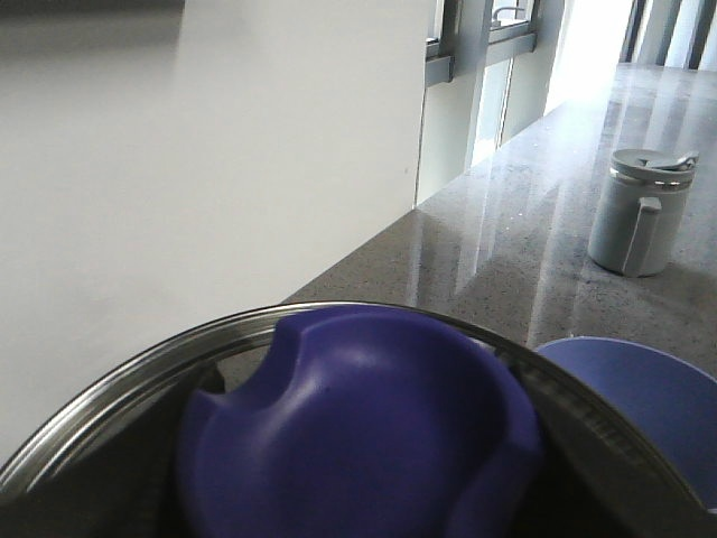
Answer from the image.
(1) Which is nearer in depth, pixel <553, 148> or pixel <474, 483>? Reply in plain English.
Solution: Pixel <474, 483>.
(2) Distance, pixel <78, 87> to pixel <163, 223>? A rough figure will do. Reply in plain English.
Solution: 0.11 m or so.
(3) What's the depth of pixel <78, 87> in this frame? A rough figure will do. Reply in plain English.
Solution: Roughly 0.31 m.
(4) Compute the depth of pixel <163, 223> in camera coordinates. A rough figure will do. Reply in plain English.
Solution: I'd say 0.39 m.
